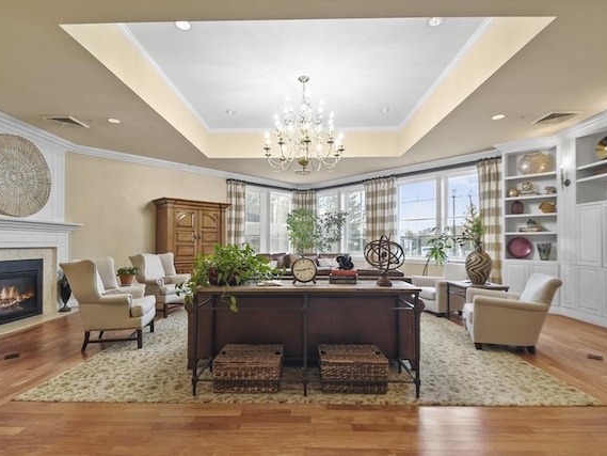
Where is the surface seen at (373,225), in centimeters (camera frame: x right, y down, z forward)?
(171, -5, 767)

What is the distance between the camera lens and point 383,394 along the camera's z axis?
2518 millimetres

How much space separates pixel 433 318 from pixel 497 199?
2.63 m

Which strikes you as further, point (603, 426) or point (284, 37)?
point (284, 37)

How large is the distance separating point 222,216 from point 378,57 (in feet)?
15.1

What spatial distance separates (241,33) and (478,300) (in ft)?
12.4

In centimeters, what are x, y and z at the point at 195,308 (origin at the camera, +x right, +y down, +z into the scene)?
(-88, 65, 258)

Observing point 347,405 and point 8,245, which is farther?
point 8,245

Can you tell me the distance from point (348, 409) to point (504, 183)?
5229mm

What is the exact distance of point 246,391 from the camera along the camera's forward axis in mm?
2534

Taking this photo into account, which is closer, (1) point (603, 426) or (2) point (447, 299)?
(1) point (603, 426)

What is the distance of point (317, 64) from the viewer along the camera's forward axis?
3.81m

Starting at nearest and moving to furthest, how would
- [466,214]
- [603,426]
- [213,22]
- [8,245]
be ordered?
[603,426] → [213,22] → [8,245] → [466,214]

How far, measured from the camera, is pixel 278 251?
880cm

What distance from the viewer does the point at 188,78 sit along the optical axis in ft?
13.6

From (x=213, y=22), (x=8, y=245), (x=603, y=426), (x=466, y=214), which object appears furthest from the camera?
(x=466, y=214)

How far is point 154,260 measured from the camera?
538 cm

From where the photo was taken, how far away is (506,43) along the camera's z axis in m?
2.94

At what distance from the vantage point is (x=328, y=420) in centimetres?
217

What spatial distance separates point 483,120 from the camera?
4.39 metres

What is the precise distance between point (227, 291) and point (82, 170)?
4770 mm

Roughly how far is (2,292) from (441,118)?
6.64m

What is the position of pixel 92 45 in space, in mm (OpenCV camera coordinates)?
(-1871, -1617, 2797)
